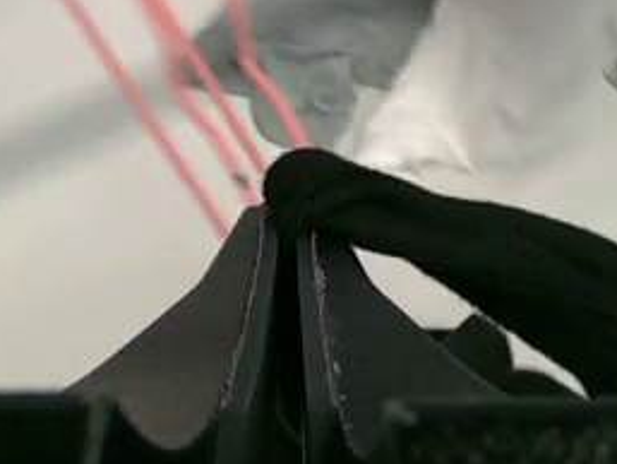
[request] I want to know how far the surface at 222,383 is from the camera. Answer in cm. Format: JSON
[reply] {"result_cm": 8.3}
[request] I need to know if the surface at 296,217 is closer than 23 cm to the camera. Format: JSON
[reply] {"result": true}
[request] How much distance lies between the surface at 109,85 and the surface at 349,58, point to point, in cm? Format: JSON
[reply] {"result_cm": 18.2}
